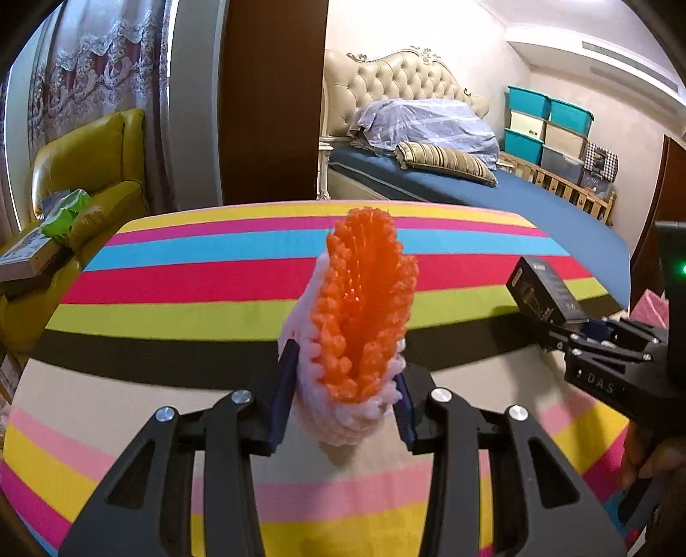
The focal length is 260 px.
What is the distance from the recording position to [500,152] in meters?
2.79

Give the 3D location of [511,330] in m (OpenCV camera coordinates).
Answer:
(0.156, 0.046, 0.205)

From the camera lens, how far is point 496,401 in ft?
0.49

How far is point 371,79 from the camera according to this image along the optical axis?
62.21 inches

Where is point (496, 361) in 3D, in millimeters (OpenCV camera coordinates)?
(122, 64, 178)

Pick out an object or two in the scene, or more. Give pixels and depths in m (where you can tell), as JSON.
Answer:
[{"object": "striped table", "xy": [194, 279], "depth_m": 0.236}, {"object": "yellow-green armchair", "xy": [95, 172]}, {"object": "bed", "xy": [494, 193], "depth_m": 1.109}]

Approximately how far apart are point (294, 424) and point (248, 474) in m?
0.10

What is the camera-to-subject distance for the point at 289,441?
12.8cm

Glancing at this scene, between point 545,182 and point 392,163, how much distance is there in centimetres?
247.5

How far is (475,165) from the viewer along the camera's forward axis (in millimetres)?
1206

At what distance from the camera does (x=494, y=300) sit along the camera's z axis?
0.24 metres

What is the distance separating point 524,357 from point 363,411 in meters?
0.18

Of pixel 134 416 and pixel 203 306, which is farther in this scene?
pixel 203 306

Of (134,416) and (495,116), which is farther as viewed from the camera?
(495,116)

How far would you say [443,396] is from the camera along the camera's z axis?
7.3 cm

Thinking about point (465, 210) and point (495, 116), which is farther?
point (495, 116)

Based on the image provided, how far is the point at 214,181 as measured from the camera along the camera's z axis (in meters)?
1.28

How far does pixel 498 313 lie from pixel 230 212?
377mm
